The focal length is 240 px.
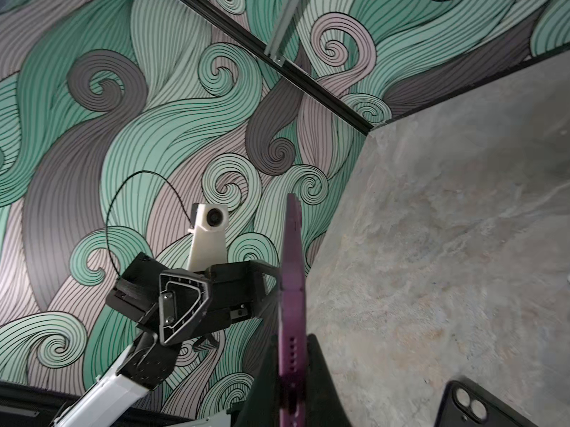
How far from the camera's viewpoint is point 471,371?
28.7 centimetres

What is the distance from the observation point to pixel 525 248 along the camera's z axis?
287mm

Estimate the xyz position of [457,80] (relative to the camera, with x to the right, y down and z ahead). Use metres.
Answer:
(0.374, -0.270, 0.507)

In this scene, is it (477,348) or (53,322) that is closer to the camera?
(477,348)

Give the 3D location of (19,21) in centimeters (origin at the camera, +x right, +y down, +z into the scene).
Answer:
(-61.2, -41.5, 56.9)

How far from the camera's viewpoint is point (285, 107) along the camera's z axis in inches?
29.80

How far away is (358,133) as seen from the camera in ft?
2.738

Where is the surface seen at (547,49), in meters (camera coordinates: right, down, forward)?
(0.430, -0.252, 0.377)

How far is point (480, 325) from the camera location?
0.298 m

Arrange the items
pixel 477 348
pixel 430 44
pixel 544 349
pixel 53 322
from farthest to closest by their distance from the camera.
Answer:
pixel 53 322, pixel 430 44, pixel 477 348, pixel 544 349

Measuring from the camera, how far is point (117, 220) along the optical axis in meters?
0.653

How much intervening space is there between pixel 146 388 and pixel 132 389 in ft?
0.061

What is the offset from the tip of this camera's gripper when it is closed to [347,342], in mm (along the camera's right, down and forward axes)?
(126, 196, 396)

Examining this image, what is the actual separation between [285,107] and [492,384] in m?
0.734

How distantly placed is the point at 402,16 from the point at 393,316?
527 mm

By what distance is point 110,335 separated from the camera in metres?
0.667

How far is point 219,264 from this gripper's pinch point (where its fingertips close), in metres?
0.214

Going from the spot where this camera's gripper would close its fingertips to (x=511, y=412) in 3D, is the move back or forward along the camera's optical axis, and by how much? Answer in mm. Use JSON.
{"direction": "forward", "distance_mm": 149}

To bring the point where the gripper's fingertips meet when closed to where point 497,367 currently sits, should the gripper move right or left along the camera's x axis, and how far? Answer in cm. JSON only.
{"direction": "right", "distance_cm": 23.9}

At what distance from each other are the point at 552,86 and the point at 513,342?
0.345 metres

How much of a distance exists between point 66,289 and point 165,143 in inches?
16.95

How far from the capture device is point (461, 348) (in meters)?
0.306

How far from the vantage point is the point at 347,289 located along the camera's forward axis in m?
0.556

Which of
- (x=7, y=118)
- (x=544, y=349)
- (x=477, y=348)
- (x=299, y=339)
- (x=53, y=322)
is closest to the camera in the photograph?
(x=299, y=339)

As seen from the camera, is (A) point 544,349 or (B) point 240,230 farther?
(B) point 240,230

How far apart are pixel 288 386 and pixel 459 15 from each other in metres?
0.584

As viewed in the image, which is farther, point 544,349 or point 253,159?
point 253,159
